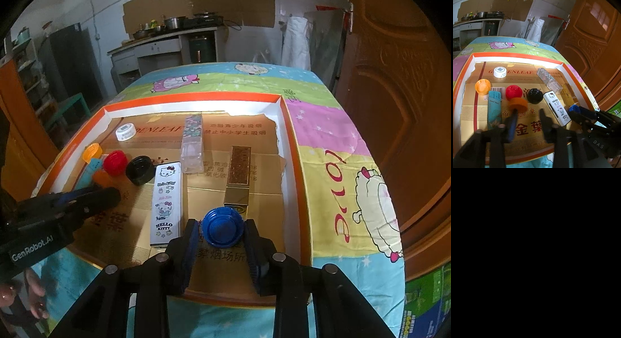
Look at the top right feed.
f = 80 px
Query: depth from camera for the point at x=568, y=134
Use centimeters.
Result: 6.7 centimeters
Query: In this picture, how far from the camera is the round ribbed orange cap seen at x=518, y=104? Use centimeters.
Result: 10.9 centimeters
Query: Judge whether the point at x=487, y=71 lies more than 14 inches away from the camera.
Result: No
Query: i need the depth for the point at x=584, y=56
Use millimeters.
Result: 578 millimeters
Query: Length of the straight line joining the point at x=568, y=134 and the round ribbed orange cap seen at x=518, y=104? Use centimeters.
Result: 7.7 centimeters
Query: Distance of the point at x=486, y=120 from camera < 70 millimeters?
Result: No
